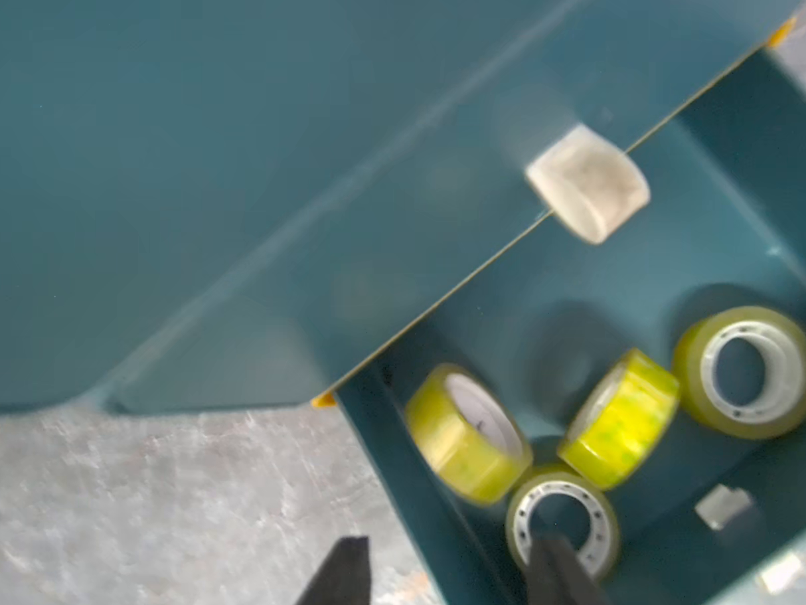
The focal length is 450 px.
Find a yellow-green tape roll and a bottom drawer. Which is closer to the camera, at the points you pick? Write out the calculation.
Yellow-green tape roll: at (629, 409), depth ~ 15.1 cm
Bottom drawer: at (775, 221), depth ~ 18.6 cm
Depths: 15.1 < 18.6
Answer: yellow-green tape roll
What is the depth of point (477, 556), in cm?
18.8
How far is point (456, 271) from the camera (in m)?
0.119
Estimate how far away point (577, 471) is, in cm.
16.5
